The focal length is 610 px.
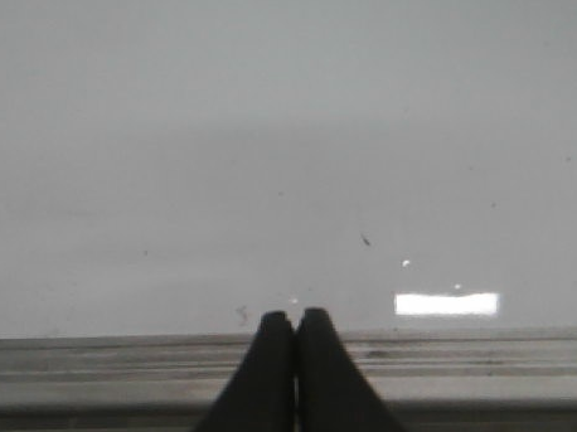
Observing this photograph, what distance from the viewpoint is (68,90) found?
192 millimetres

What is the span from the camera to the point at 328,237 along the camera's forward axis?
0.597 feet

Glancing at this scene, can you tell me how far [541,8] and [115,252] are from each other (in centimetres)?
14.6

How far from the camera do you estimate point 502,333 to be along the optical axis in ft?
0.571

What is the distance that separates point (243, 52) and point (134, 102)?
0.037 meters

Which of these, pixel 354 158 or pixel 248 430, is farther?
pixel 354 158

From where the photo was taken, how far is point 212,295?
185 millimetres

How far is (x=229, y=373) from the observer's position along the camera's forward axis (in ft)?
0.564

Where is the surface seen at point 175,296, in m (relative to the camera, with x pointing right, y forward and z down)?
(-0.034, 0.186, 0.024)

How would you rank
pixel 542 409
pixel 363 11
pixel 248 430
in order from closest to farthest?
pixel 248 430 → pixel 542 409 → pixel 363 11

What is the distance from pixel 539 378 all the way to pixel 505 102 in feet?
0.252

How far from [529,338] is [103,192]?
0.131m

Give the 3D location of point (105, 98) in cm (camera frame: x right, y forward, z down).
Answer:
(-5.7, 19.1, -3.6)

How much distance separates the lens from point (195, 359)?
0.580 feet

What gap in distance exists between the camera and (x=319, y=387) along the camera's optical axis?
0.086 metres

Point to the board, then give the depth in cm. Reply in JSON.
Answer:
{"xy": [265, 125], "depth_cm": 18.6}

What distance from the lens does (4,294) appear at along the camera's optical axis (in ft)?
0.626

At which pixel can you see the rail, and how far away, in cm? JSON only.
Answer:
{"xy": [514, 353], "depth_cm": 17.0}

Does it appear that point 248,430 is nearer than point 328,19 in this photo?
Yes
